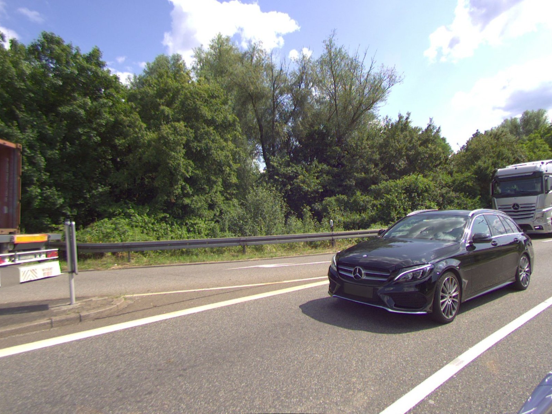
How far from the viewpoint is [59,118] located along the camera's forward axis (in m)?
19.5

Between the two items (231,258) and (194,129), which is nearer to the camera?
(231,258)

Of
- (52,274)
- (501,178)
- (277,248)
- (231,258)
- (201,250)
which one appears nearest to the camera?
(52,274)

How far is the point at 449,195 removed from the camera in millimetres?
25371

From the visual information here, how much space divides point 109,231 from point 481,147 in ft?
107

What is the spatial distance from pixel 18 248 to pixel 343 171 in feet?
82.5

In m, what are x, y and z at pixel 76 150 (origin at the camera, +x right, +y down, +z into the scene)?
(-10.36, -2.84, 18.04)

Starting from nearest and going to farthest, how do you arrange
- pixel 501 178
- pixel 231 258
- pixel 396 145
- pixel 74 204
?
pixel 231 258 → pixel 501 178 → pixel 74 204 → pixel 396 145

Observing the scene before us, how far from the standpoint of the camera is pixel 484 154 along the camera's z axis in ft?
99.2

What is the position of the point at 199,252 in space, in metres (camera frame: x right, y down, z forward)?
(-2.88, 1.66, 13.09)

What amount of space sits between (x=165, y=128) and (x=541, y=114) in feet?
230

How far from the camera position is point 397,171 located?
31728 mm

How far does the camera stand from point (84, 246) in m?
12.0

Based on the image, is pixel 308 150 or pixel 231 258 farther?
pixel 308 150

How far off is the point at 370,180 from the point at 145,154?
16.5m

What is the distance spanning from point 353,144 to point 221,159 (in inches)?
495

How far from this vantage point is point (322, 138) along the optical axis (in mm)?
32232

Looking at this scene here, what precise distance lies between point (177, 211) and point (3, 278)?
12.2 m

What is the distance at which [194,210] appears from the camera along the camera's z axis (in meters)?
20.5

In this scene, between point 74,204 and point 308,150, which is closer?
point 74,204

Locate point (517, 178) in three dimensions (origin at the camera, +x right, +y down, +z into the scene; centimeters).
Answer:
(1352, -154, 1880)

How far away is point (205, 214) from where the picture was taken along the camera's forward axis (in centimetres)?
2117

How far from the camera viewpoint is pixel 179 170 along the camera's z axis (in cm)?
1796
